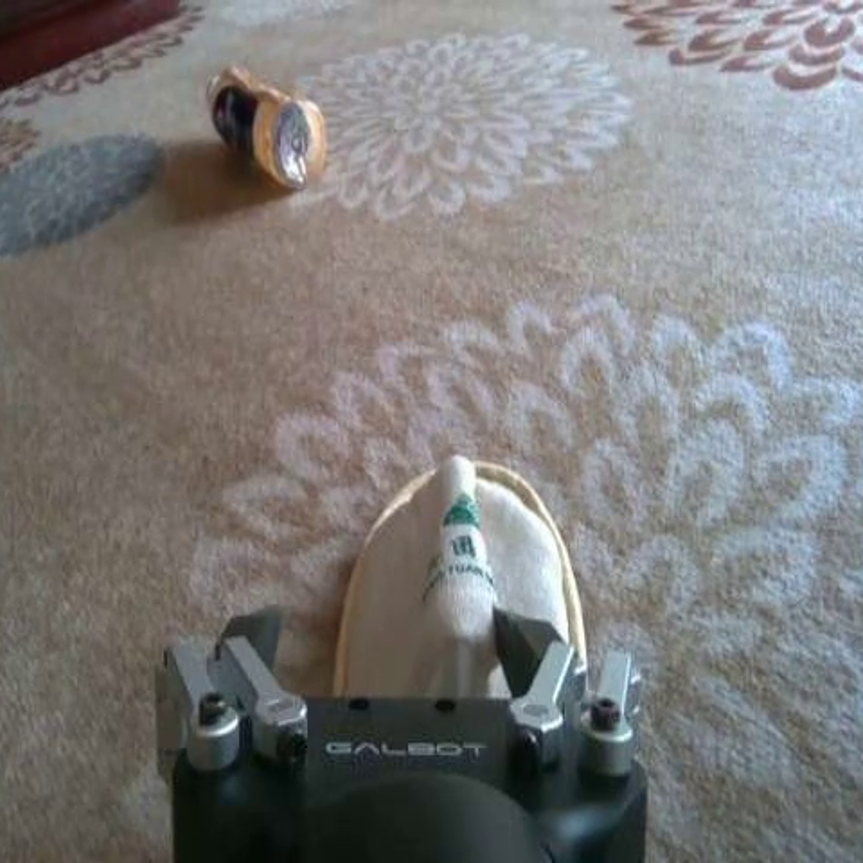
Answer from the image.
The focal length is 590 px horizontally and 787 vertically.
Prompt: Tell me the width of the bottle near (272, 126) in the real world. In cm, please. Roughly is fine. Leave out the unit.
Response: 7

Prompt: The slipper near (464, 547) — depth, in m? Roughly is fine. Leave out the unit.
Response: 0.23

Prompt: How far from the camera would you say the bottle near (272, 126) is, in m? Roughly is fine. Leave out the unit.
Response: 0.56

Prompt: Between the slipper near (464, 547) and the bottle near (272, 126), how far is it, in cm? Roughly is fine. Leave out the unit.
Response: 44

